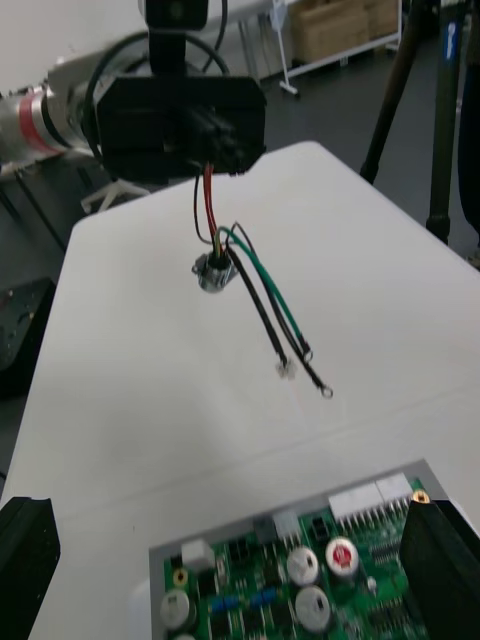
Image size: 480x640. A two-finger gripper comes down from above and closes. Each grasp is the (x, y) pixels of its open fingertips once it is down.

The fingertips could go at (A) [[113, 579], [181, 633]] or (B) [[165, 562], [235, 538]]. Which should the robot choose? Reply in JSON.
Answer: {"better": "B", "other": "misses"}

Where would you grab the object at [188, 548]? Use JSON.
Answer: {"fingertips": [[191, 522], [213, 593]]}

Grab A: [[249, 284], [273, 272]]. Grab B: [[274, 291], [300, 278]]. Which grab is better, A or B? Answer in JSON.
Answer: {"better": "A", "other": "misses"}

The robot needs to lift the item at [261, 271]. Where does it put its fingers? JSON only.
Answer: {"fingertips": [[248, 285], [276, 273]]}

